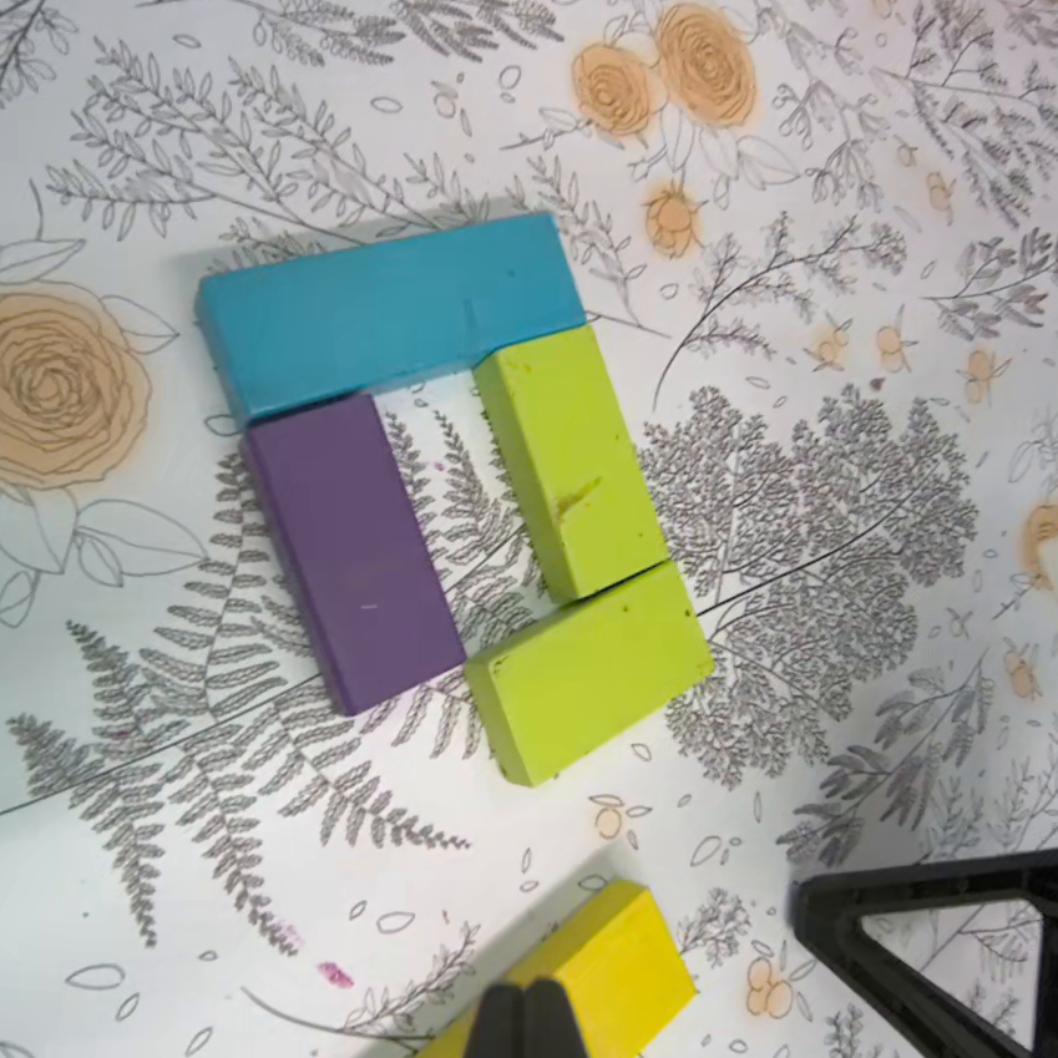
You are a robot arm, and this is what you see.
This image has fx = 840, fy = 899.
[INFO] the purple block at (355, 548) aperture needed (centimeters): 3
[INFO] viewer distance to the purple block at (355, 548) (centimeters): 18
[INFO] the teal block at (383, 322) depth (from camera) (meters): 0.19
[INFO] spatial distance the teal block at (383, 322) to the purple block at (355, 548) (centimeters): 5
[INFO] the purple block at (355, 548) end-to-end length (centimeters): 6
